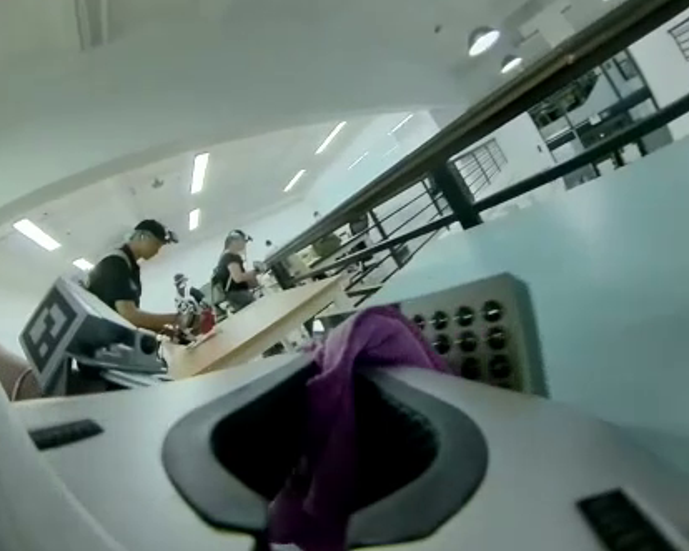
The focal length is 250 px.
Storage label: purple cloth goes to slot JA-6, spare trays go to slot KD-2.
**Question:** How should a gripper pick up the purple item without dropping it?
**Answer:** It should pinch a thick fold of the soft fabric firmly and lift it slowly so that it doesn't slip or snag.

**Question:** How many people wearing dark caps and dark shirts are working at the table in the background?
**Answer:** There are two people working there.

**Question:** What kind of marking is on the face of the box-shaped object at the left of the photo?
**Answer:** It has a square black-and-white marker pattern, like a printed tag.

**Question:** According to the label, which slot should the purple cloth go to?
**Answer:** The purple cloth should go to slot JA-6.

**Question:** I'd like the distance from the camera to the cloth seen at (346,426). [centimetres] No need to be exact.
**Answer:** 10

